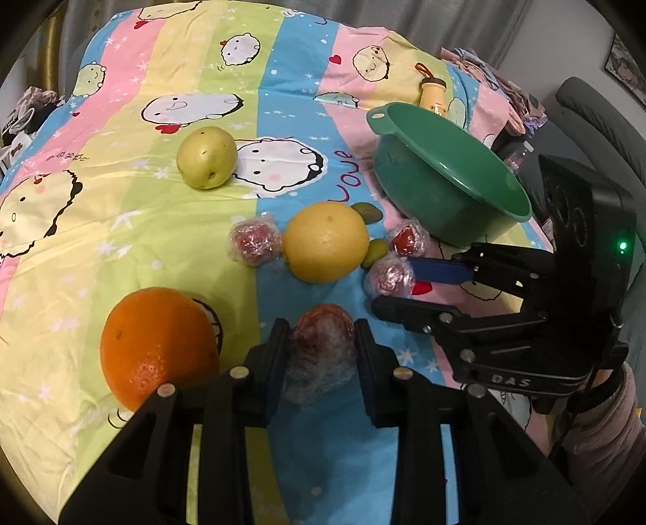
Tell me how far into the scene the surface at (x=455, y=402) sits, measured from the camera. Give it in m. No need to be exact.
0.06 m.
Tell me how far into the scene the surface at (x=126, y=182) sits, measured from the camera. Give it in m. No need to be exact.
0.17 m.
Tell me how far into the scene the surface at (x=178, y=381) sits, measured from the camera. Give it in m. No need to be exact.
0.08 m.
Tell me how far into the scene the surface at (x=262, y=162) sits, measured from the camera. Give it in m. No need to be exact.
0.24 m.
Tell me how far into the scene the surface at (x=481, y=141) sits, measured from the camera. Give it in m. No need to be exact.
0.59 m.
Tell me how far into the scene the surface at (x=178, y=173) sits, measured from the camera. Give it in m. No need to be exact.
0.20 m.
